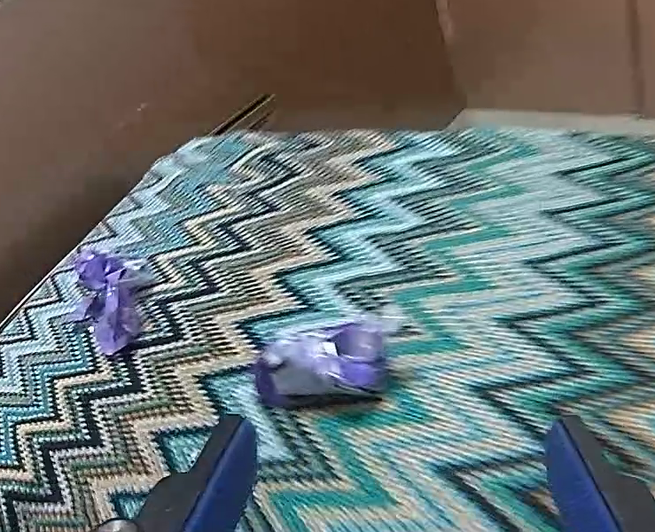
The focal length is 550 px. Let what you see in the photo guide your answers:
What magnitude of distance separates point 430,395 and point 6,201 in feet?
1.678

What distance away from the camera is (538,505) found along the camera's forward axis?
7.22 inches

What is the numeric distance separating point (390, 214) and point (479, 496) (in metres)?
0.209

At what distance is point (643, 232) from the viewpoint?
0.270 meters

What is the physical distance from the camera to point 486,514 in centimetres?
18.9

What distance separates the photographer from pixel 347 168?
424 millimetres

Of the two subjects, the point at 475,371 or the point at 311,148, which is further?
the point at 311,148

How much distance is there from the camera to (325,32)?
2.918 feet

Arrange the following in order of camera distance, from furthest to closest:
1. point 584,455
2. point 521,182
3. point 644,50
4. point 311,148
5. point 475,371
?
point 644,50 > point 311,148 > point 521,182 > point 475,371 > point 584,455

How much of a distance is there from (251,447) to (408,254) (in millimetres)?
227

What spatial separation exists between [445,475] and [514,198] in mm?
192

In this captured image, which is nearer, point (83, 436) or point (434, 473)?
point (434, 473)

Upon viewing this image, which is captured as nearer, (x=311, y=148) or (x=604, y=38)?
(x=311, y=148)

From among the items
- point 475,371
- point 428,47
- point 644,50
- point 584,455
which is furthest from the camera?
point 428,47

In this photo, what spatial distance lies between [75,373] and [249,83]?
55.5 centimetres

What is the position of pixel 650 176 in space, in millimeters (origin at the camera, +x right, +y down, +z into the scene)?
(203, -59, 300)

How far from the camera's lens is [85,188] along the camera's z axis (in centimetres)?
60.6

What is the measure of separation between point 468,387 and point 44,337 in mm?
340

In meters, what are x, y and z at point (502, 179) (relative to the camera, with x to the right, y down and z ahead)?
(0.115, -0.059, 0.348)

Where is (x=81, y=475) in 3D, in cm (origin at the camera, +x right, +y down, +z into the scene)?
(-14.6, 11.8, 27.7)

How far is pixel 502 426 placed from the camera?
218 mm

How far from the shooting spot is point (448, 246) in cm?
31.8

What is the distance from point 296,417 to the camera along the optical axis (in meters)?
0.261
